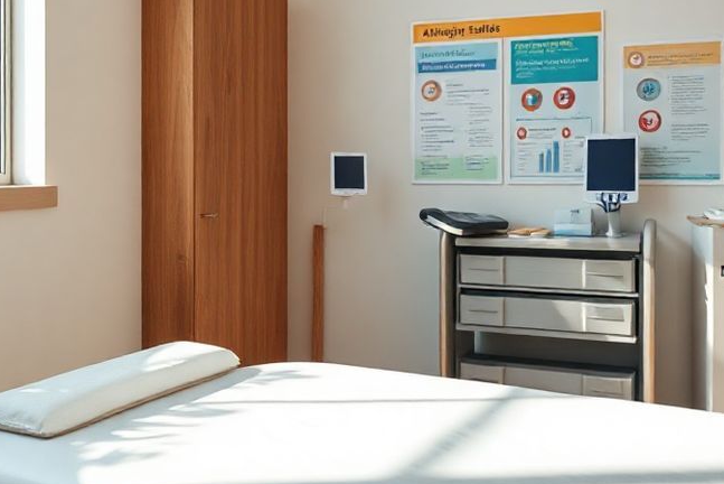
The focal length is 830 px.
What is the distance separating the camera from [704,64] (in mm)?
3383

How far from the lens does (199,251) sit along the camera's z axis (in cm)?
315

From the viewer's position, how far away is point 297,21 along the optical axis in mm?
3984

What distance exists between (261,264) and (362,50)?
1.11 meters

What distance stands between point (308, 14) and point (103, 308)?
1775mm

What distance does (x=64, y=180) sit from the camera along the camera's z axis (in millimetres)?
2793

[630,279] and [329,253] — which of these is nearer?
[630,279]

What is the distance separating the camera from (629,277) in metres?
3.20

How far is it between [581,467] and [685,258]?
2.24 meters

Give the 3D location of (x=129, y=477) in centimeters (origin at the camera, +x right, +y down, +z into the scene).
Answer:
(-38, 39, 138)

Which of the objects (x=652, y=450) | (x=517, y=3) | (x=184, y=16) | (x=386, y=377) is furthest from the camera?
(x=517, y=3)

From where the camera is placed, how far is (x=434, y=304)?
3837 millimetres

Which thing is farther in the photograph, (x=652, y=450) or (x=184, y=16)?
(x=184, y=16)

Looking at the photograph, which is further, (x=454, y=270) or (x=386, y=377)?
(x=454, y=270)

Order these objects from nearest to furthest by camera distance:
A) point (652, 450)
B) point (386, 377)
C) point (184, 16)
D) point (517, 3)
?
point (652, 450) < point (386, 377) < point (184, 16) < point (517, 3)

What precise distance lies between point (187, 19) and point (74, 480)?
2.09m

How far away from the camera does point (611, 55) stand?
138 inches

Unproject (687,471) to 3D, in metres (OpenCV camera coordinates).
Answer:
(0.56, 0.39, 1.47)

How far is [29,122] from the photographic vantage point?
8.86ft

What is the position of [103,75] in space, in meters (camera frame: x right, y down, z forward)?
(-0.93, -0.60, 2.95)

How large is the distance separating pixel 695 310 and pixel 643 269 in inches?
16.8

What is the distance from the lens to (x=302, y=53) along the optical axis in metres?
3.98

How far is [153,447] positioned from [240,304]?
6.35 feet
